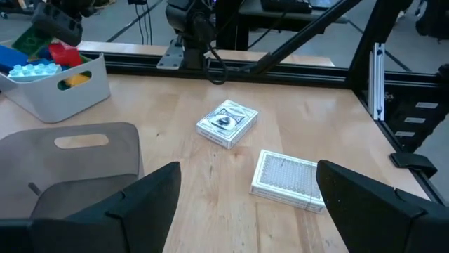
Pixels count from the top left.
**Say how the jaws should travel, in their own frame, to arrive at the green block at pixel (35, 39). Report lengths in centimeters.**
left 31.9 cm, then up 6.8 cm, then forward 29.3 cm

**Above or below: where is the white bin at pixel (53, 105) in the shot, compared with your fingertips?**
above

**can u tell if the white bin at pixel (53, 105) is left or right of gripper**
left

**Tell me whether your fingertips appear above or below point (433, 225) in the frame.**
above

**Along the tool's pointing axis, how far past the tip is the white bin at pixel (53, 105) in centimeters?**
25.1 cm

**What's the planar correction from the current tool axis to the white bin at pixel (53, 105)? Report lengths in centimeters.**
left 28.5 cm, then down 3.1 cm

